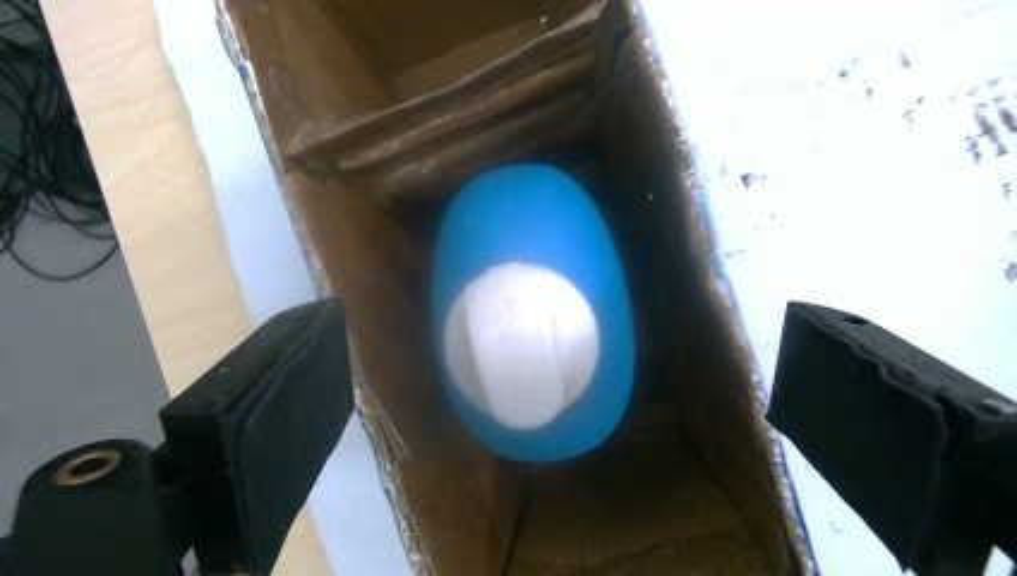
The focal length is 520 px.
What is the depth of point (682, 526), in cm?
18.0
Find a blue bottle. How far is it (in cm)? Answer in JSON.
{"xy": [536, 313], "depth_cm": 10.4}
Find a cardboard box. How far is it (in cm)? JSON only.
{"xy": [360, 226], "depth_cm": 17.7}
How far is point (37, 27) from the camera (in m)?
1.018
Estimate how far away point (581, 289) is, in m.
0.122
